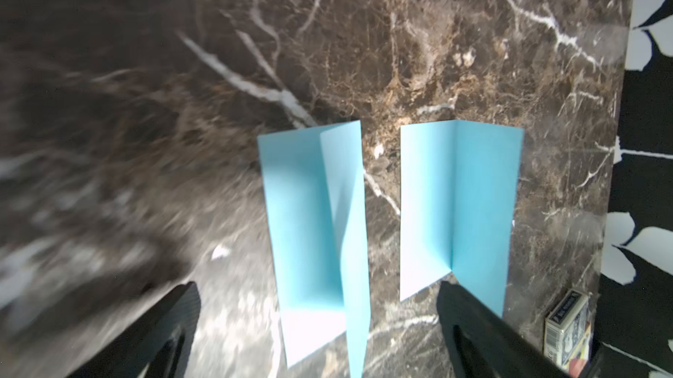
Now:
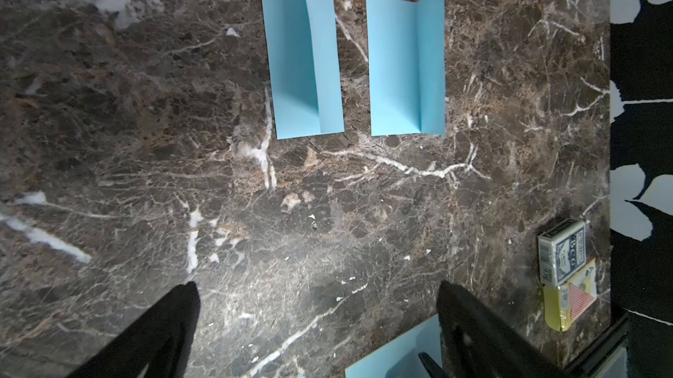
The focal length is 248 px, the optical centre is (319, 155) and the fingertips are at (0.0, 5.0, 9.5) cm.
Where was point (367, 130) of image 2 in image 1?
[395, 296]
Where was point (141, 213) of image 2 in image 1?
out of view
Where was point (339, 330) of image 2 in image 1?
out of view
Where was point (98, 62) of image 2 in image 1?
out of view
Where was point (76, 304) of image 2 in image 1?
out of view
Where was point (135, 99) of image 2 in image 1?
out of view
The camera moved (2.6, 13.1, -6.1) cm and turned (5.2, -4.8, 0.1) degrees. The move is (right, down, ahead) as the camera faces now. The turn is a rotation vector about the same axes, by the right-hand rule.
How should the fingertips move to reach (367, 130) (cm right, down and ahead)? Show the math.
Same point in image 1: (395, 296)
Lens distortion: small
Without the rotation = (395, 296) rotated by (-5.2, 4.8, -0.1) degrees = (424, 332)
Shift in y = 332 − 130 = 202 px
Pixels from centre = 332 − 155 = 177 px
Depth = (focal length × move down − pixels from centre × move ahead) ÷ shift = (248 × 13.1 − 177 × (-6.1)) ÷ 202 = (3248.8 − (-1079.7)) ÷ 202 = 4328.5 ÷ 202 = 21.4 cm
Right of the camera ≈ 4.1 cm
Down from the camera ≈ -2.0 cm
Offset = (right, down, depth) − fingertips = (4.1, -2.0, 21.4) − (0.0, 5.0, 9.5) = (4.1, -7.0, 11.9) cm
Between the fingers? no
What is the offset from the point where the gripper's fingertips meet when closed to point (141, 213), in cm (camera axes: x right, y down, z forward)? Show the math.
Same point in image 1: out of view, so can't triangulate
Depth by eye ≈ 15.2 cm
Right of the camera ≈ -10.9 cm
Down from the camera ≈ 3.4 cm
Offset = (right, down, depth) − fingertips = (-10.9, 3.4, 15.2) − (0.0, 5.0, 9.5) = (-10.9, -1.6, 5.7) cm
Between the fingers? no
